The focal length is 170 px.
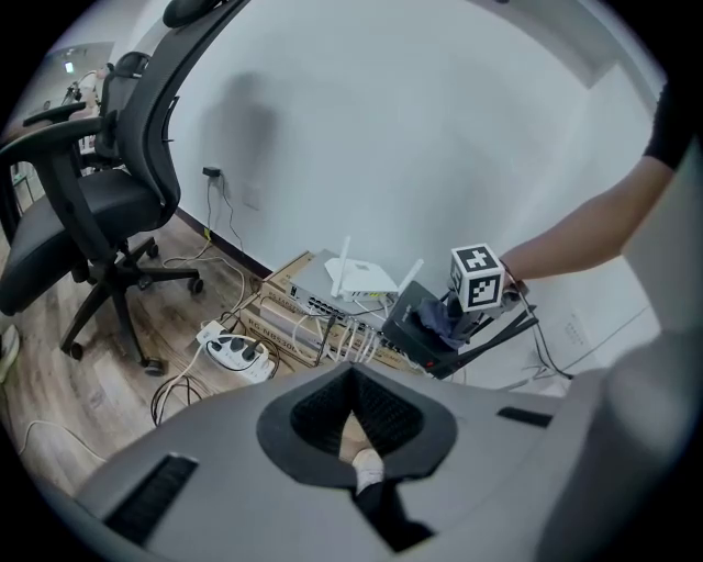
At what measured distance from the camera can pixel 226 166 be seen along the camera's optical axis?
20.62 inches

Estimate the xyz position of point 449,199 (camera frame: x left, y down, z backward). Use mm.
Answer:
(-273, -227, -394)

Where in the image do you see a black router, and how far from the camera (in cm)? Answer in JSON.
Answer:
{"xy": [409, 317], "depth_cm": 33.1}

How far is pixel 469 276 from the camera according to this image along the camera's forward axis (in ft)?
0.67

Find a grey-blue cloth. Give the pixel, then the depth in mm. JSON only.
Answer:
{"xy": [441, 317], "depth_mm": 329}

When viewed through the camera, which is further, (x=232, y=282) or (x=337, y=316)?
(x=232, y=282)

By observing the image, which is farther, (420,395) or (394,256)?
(394,256)

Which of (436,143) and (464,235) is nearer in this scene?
(436,143)

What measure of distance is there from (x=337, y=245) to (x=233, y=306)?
506mm

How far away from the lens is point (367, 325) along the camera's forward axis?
13.69 inches

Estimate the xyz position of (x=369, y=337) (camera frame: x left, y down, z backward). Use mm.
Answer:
(-40, 126, -352)

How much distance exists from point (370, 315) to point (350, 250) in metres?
0.28

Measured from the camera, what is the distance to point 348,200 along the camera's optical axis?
48.2 centimetres

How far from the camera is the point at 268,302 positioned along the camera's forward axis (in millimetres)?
387

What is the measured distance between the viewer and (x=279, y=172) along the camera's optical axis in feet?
1.61

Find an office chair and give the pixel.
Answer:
(103, 203)

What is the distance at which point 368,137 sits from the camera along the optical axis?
37.3cm

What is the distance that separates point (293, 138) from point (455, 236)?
0.59 m

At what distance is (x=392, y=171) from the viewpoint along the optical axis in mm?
405

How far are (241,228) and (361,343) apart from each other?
721 millimetres
